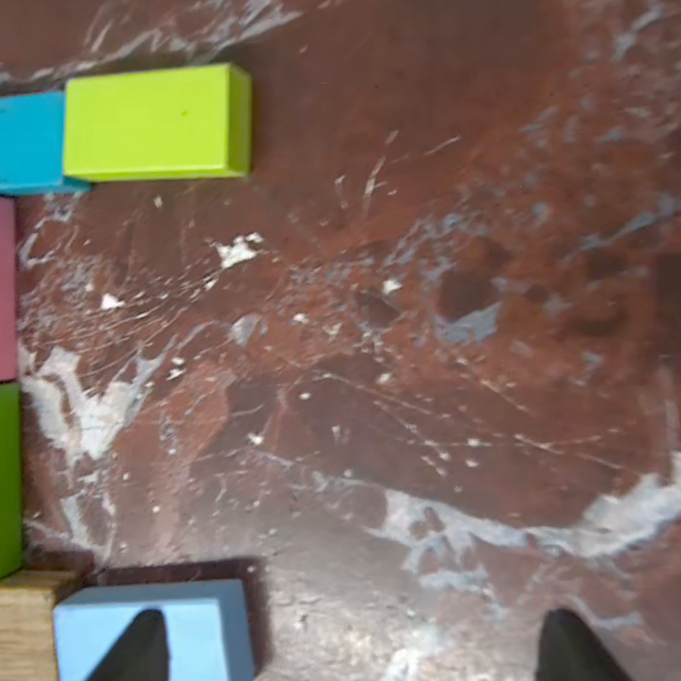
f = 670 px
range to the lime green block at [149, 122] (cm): 21.0
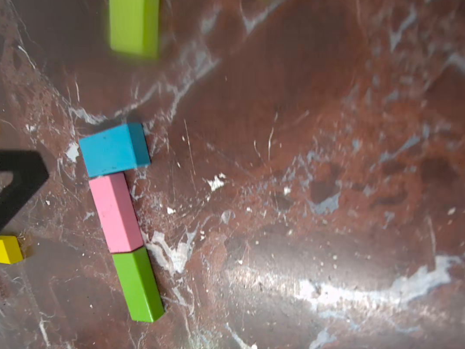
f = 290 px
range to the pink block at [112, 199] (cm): 23.7
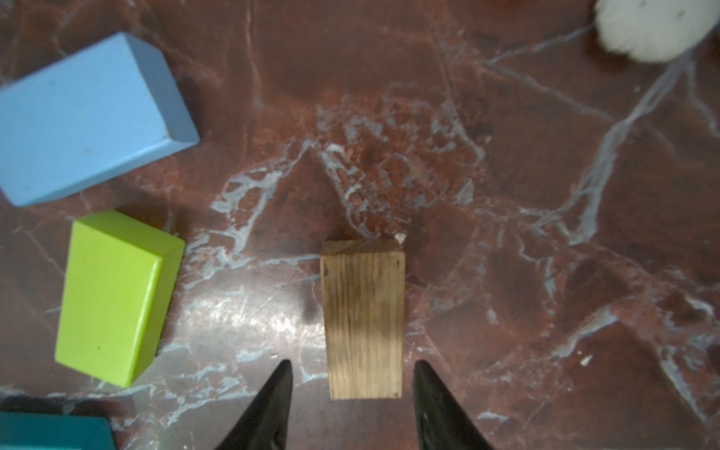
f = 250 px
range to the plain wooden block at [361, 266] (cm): 8.8
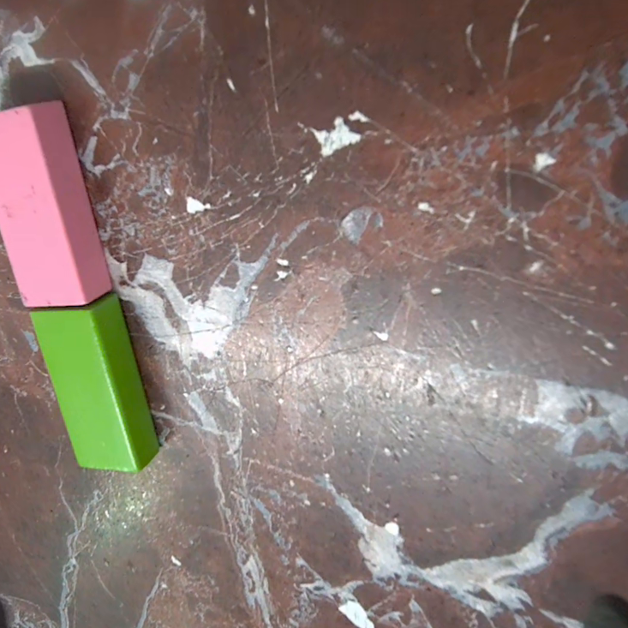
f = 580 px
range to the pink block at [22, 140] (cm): 17.7
